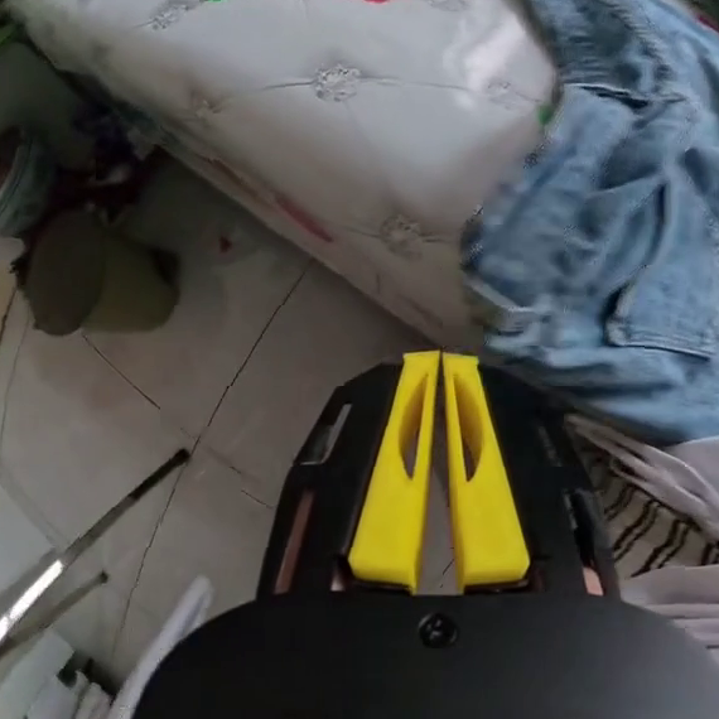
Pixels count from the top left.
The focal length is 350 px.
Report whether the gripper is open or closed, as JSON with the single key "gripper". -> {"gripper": "closed"}
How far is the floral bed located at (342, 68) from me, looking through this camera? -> about 22.3 cm
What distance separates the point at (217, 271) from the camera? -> about 110.3 cm
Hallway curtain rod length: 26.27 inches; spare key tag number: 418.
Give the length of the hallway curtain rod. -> The hallway curtain rod is 26.27 inches long.
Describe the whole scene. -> A black gripper with yellow fingers points toward a shiny, pale, tufted surface like a mattress or cushion. Blue denim clothing lies on the right, with striped and pale fabric below it. On the left is a light tiled floor with an olive-coloured object and some metal bars.
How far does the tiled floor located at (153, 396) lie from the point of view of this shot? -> about 112.8 cm
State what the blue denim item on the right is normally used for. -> It is a piece of clothing, normally used for wearing.
